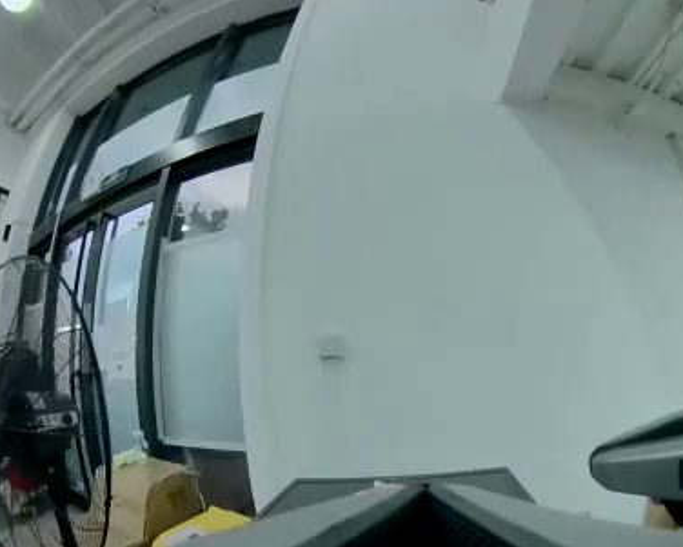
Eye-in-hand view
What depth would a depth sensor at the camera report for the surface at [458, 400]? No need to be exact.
803 millimeters
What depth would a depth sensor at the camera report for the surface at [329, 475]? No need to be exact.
854 millimeters
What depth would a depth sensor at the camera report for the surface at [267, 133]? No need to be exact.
1403 millimeters
